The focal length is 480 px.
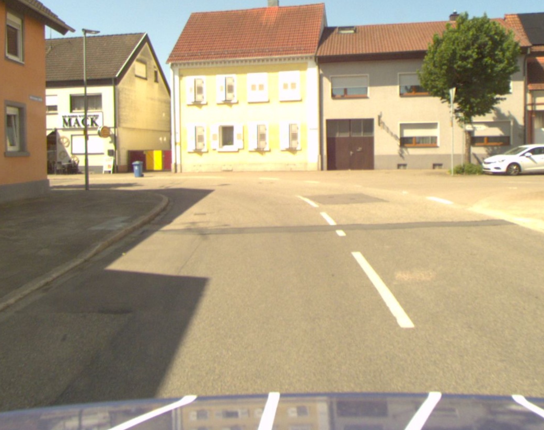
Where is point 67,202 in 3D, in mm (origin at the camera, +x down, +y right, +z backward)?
(-440, -6291, -14827)

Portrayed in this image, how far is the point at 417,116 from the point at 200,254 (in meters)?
23.1

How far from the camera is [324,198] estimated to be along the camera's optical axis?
15.6 m

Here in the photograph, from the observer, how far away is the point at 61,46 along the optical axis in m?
35.5

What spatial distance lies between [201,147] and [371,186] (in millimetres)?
14549

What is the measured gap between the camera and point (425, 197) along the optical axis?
50.4 feet

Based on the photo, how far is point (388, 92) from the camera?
2784cm

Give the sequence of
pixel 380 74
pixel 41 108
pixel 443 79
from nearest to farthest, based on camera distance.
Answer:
1. pixel 41 108
2. pixel 443 79
3. pixel 380 74

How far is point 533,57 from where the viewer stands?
2689 centimetres

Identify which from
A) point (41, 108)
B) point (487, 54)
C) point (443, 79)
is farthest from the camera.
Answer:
point (443, 79)

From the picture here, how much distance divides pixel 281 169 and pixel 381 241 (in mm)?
20870

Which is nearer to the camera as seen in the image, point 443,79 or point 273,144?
point 443,79

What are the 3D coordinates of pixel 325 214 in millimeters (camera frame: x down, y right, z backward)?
(-45, 1356, -12030)

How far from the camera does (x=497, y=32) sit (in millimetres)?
22363

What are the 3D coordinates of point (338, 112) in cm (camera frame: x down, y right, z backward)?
(-630, 416, -2858)

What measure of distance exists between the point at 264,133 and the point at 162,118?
1247 centimetres

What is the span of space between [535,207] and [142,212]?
10.1 m

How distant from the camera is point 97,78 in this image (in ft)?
103

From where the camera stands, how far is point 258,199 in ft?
52.5

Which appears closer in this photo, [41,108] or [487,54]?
[41,108]

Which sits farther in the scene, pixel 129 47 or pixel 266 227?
pixel 129 47

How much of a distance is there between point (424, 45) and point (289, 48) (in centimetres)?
846

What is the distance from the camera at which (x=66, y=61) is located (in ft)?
110
